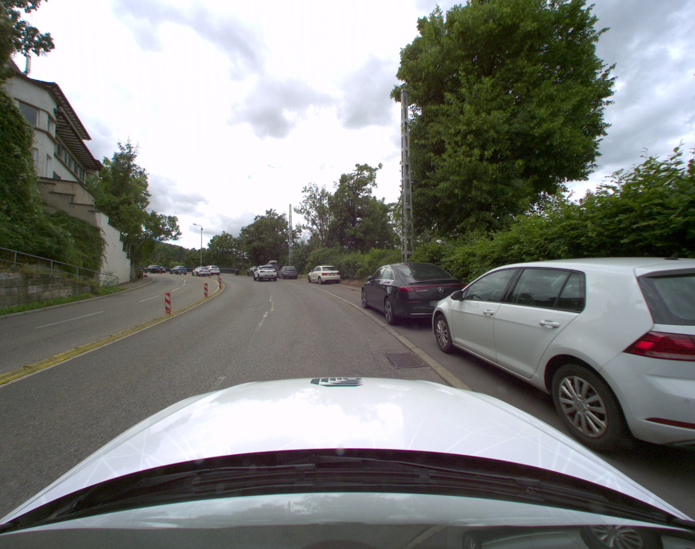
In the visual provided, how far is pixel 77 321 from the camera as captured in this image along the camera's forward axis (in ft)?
29.9

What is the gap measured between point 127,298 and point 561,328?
19.6m

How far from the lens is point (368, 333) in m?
6.90

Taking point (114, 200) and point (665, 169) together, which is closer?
point (665, 169)

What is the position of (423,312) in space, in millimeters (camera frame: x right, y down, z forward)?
(1603, 804, 6827)

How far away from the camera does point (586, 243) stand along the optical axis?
4.82m

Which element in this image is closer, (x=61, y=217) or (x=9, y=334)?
(x=9, y=334)

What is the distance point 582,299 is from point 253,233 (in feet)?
155

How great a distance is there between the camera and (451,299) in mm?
4645

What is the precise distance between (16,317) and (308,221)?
39510mm

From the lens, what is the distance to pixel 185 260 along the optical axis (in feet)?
239

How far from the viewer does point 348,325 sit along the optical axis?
7.72 m

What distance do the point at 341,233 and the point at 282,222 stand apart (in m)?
16.9

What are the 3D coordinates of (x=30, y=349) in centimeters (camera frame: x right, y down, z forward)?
(-636, 147, 598)

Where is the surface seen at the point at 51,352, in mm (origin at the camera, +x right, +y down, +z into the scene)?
(-5612, 1450, 5668)

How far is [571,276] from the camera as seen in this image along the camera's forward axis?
2.97m

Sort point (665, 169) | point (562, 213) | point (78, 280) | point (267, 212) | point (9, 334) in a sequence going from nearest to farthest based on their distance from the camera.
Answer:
point (665, 169) < point (562, 213) < point (9, 334) < point (78, 280) < point (267, 212)

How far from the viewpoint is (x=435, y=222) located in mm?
16690

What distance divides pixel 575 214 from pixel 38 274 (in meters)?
18.5

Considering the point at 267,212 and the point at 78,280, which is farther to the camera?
the point at 267,212

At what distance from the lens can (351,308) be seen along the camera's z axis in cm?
1077

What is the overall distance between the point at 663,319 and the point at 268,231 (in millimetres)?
43777

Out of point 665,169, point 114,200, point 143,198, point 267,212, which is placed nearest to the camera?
point 665,169
